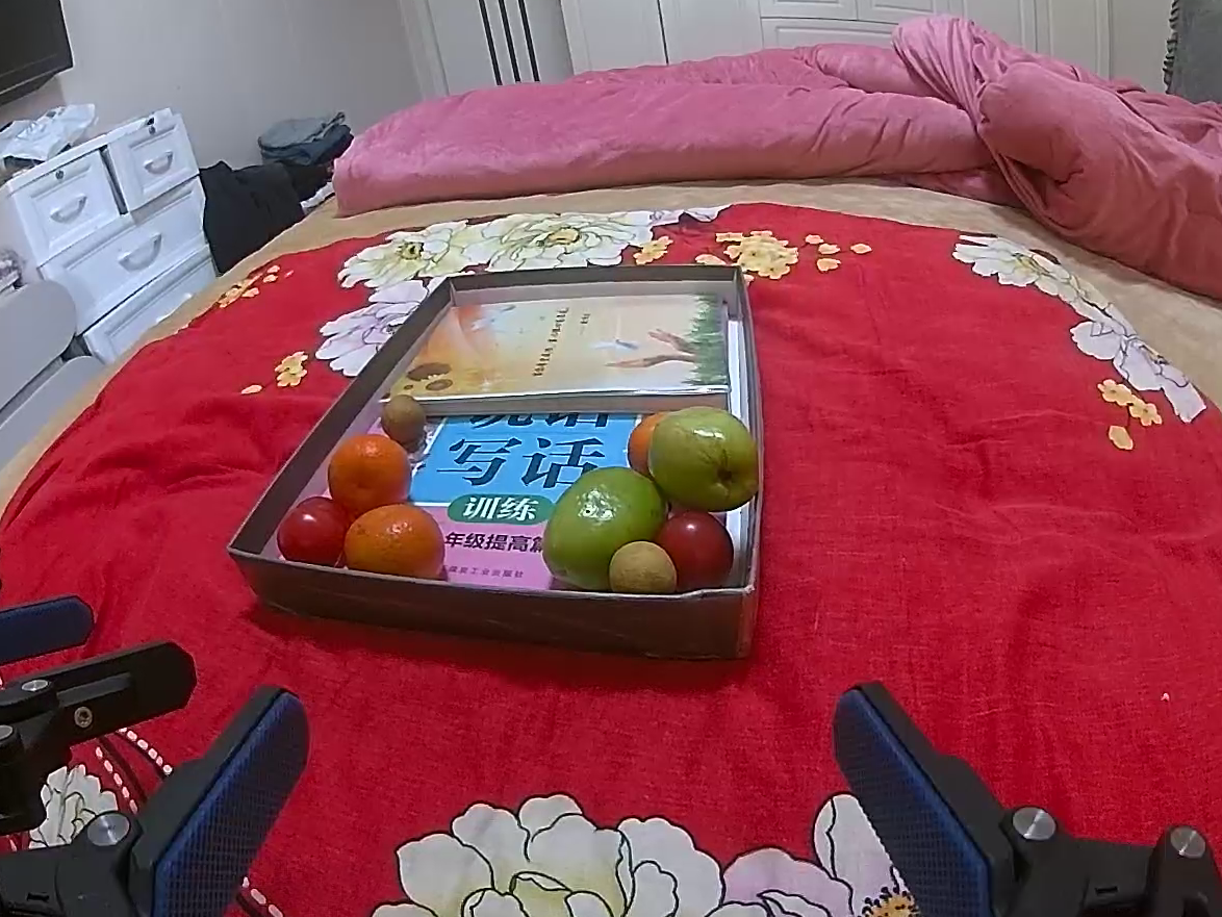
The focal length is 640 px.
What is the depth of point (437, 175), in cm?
77.4
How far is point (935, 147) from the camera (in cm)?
60.9
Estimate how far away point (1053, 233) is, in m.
0.50
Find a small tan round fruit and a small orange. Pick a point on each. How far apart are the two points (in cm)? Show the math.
Small tan round fruit: at (642, 567), depth ≈ 21.6 cm
Small orange: at (393, 539), depth ≈ 24.4 cm
Gap in the image plane ≈ 9.4 cm
Depth gap = 24.4 - 21.6 = 2.8 cm
Distance = √(gap in the image plane² + depth gap²) = √(9.4² + 2.8²) = 9.8 cm
